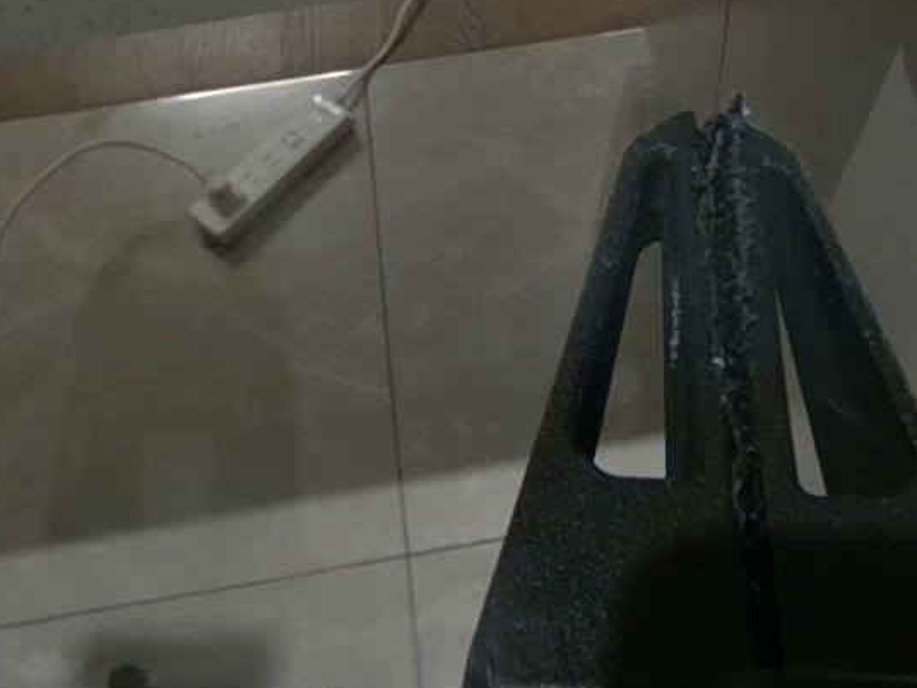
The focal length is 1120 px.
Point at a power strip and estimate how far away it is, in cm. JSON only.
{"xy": [248, 187], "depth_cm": 122.8}
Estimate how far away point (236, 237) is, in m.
1.227
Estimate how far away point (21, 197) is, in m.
1.263
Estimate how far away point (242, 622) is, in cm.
103.0
